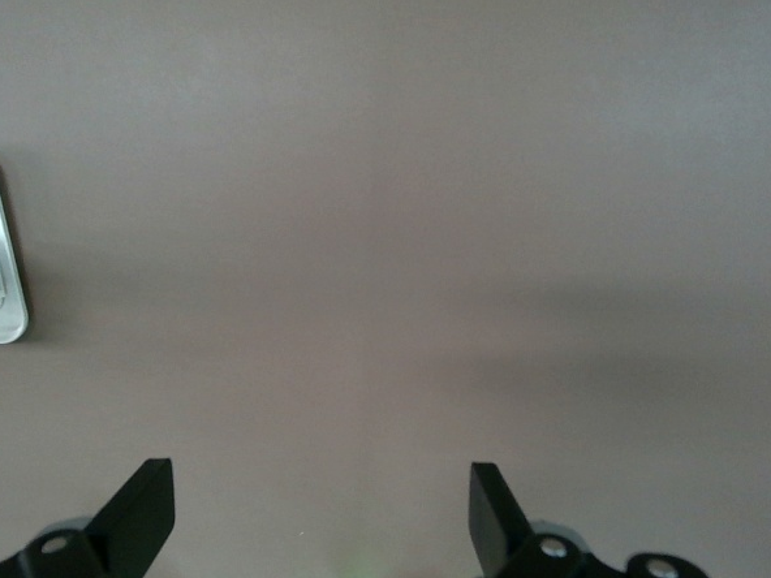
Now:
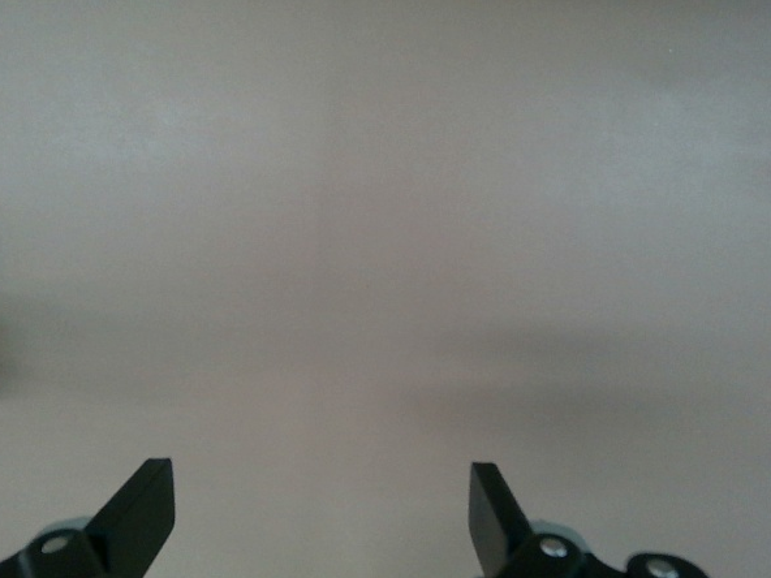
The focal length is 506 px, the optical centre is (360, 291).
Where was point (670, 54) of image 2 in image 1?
out of view
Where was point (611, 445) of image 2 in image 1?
[688, 400]
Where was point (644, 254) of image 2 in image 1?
[737, 189]
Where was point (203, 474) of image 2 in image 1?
[258, 424]
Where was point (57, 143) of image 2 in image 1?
[101, 86]
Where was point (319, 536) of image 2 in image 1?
[375, 487]
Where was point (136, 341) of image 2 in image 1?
[188, 291]
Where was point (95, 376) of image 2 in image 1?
[150, 326]
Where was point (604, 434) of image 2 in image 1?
[682, 388]
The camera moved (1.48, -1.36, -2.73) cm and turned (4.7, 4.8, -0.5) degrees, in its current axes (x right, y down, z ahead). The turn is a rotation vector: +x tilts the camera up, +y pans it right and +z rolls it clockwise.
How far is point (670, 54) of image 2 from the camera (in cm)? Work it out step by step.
In image 1: out of view, so can't triangulate
Depth by eye ~ 51.9 cm
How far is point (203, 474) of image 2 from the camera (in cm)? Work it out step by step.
In image 1: (258, 424)
Lens distortion: small
Without the rotation = (258, 424) rotated by (-4.7, -4.8, 0.5) degrees = (208, 472)
Shift in x = 208 - 203 = 5 px, too small to triangulate
Depth by eye ~ 58.8 cm
